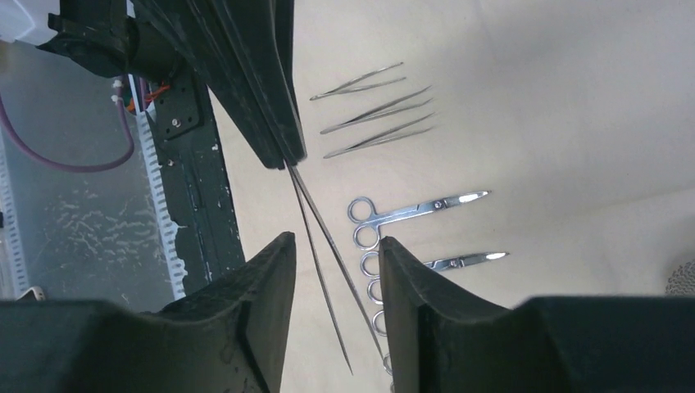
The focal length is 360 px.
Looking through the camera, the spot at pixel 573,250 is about 28.3 cm away.
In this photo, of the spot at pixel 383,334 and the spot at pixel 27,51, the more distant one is the spot at pixel 27,51.
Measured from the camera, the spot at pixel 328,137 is 36.9 cm away.
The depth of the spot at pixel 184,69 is 43.9 cm.
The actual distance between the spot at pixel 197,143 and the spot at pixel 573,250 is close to 41.7 cm.
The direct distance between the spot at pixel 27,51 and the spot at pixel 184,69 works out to 37.7 cm.
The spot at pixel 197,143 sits 44.3 cm from the camera.
